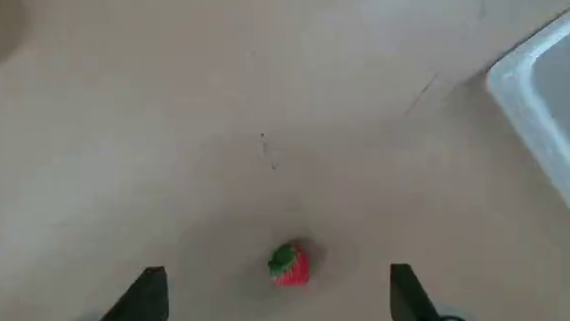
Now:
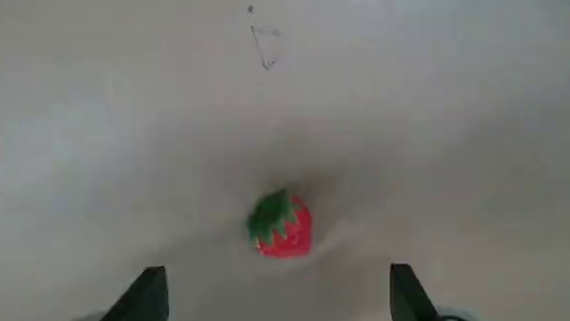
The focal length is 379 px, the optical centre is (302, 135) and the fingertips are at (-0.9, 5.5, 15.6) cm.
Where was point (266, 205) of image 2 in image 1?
[279, 253]
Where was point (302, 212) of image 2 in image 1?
[301, 257]
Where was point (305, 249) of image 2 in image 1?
[305, 282]
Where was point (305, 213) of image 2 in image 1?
[304, 257]
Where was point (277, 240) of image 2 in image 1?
[286, 276]
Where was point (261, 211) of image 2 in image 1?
[276, 257]
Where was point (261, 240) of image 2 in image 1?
[276, 275]
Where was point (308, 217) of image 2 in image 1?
[306, 261]
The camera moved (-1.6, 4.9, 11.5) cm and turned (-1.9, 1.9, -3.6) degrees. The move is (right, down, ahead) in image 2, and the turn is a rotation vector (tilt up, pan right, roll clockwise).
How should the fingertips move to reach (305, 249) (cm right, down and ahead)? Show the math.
Same point in image 1: (305, 282)
Lens distortion: small
Without the rotation = (305, 282) rotated by (1.9, -1.9, 3.6) degrees = (284, 267)
Disparity in x = 284 - 305 = -21 px
Pixels from centre = 284 - 302 = -18 px
Depth = (focal length × move right - pixels from centre × move ahead) / disparity = (379 × (-1.6) - (-18) × 11.5) / (-21) = (-606.4 - (-207)) / (-21) = -399.4 / (-21) = 19.0 cm
Right of the camera = (x - centre x) × depth / focal length = (305 - 302) × 19.0 / 379 = 0.2 cm
Down from the camera = (y - centre y) × depth / focal length = (249 - 135) × 19.0 / 379 = 5.7 cm
From the fingertips = (right, down, depth) - fingertips = (0.2, 5.7, 19.0) - (-0.9, 5.5, 15.6) = (1.1, 0.2, 3.4) cm
Between the fingers? no
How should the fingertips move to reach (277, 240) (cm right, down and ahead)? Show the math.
Same point in image 1: (286, 276)
Lens distortion: small, but there's too little parallax to triangulate reliably
Depth by eye ≈ 17.9 cm
Right of the camera = (x - centre x) × depth / focal length = (277 - 302) × 17.9 / 379 = -1.2 cm
Down from the camera = (y - centre y) × depth / focal length = (240 - 135) × 17.9 / 379 = 5.0 cm
From the fingertips = (right, down, depth) - fingertips = (-1.2, 5.0, 17.9) - (-0.9, 5.5, 15.6) = (-0.3, -0.5, 2.3) cm
Between the fingers? no
